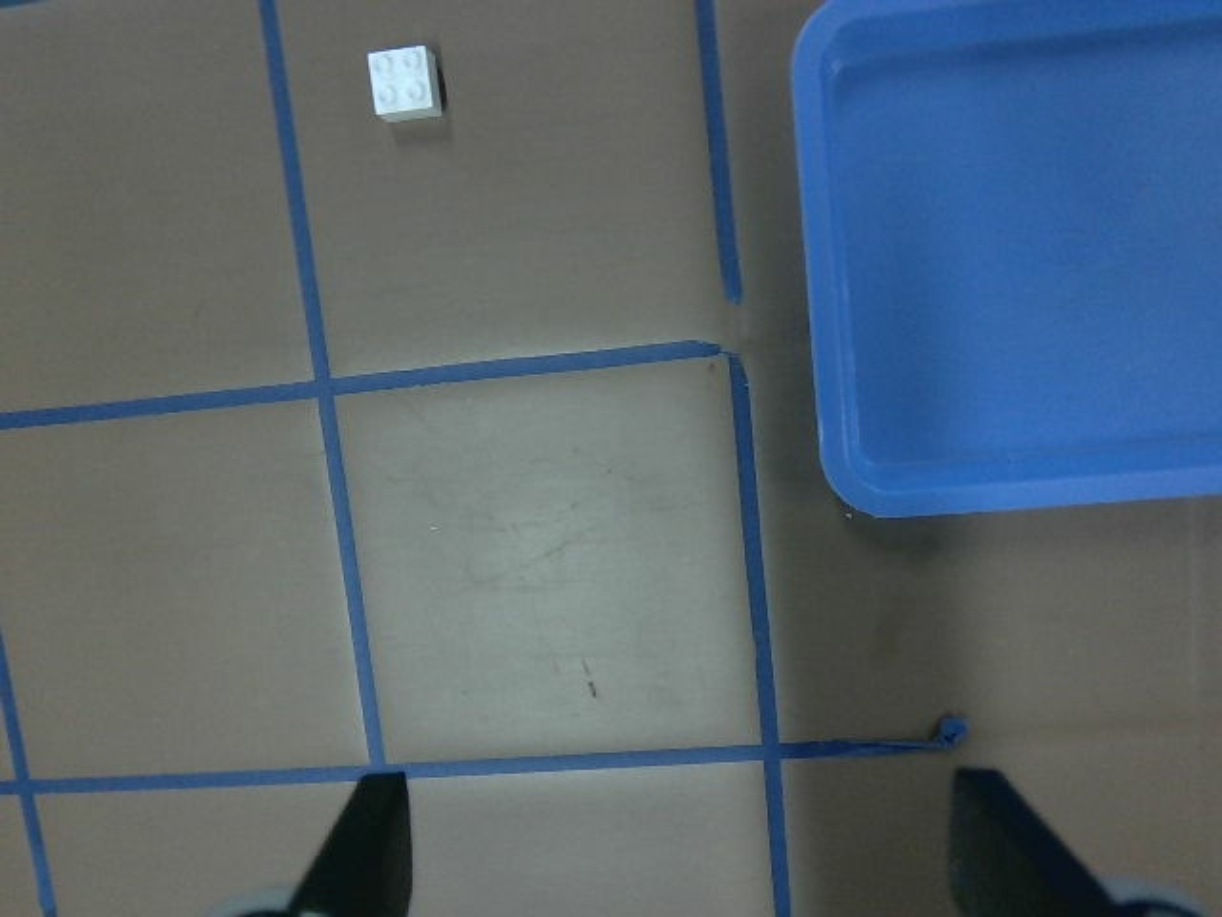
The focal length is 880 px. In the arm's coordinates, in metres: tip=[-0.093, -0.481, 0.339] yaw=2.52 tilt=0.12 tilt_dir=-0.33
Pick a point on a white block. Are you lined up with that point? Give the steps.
White block: at (405, 85)
Going straight down, the gripper lands at: (709, 475)
Error right in the image ~ -0.168 m
Error up in the image ~ 0.217 m
Image right, in the arm's axes = (cos(yaw), sin(yaw)) = (cos(2.52), sin(2.52)) = (-0.813, 0.582)
Image up, in the arm's axes = (-sin(yaw), cos(yaw)) = (-0.582, -0.813)
Move = error right * image right + error up * image up = -0.168 * (-0.813, 0.582) + 0.217 * (-0.582, -0.813) = (0.010, -0.274) m
Goal = tip + move = (-0.093, -0.481) + (0.010, -0.274) = (-0.083, -0.755) m
Distance to move = sqrt(0.010**2 + (-0.274)**2) = 0.274 m
Lined up (within 0.02 m)? 0.274 >= 0.02, so no
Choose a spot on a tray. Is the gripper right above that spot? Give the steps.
Tray: at (1012, 161)
Going straight down, the gripper lands at: (709, 475)
Error right in the image ~ 0.156 m
Error up in the image ~ 0.170 m
Image right, in the arm's axes = (cos(yaw), sin(yaw)) = (cos(2.52), sin(2.52)) = (-0.813, 0.582)
Image up, in the arm's axes = (-sin(yaw), cos(yaw)) = (-0.582, -0.813)
Move = error right * image right + error up * image up = 0.156 * (-0.813, 0.582) + 0.170 * (-0.582, -0.813) = (-0.226, -0.047) m
Goal = tip + move = (-0.093, -0.481) + (-0.226, -0.047) = (-0.319, -0.528) m
Distance to move = sqrt((-0.226)**2 + (-0.047)**2) = 0.231 m
Lined up (within 0.02 m)? 0.231 >= 0.02, so no
